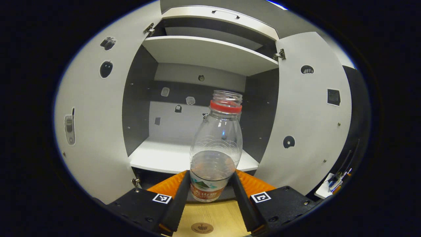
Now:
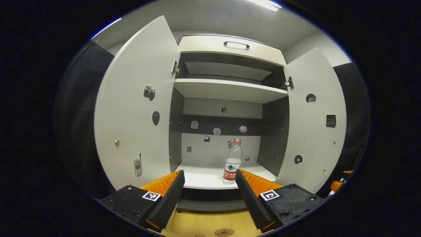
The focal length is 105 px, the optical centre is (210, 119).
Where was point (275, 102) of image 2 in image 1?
[261, 75]
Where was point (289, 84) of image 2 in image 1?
[281, 56]
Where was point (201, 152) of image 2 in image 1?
[171, 125]
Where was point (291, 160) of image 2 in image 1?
[279, 143]
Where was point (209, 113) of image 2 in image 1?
[183, 80]
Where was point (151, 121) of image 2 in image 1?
[98, 71]
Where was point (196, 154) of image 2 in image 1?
[165, 127]
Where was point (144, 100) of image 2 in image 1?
[98, 48]
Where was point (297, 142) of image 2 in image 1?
[288, 120]
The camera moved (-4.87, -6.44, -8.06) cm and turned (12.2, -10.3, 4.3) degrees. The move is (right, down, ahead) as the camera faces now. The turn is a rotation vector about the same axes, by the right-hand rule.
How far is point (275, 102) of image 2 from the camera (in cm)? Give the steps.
In image 1: (261, 75)
Lens distortion: too large to triangulate
Depth by eye ≈ 47.7 cm
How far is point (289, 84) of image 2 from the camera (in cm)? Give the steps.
In image 1: (281, 56)
Lens distortion: too large to triangulate
Depth by eye ≈ 32.9 cm
